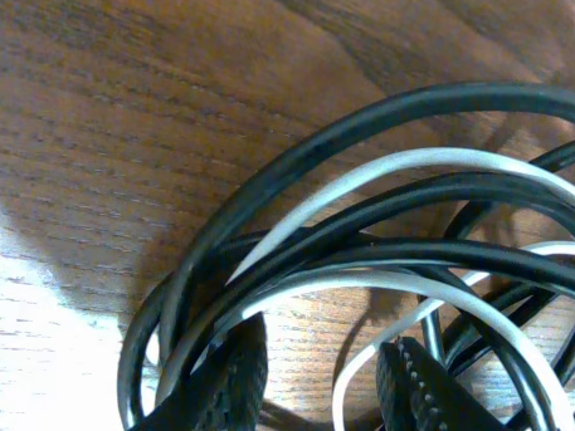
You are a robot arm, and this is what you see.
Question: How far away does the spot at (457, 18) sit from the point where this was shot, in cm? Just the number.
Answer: 7.1

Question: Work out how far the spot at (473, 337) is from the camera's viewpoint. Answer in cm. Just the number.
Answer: 11.0

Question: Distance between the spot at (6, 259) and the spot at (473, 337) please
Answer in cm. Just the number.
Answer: 10.9

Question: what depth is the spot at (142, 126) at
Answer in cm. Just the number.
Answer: 6.8

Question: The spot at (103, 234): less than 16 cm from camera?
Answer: Yes.

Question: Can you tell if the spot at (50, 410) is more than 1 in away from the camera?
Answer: Yes.

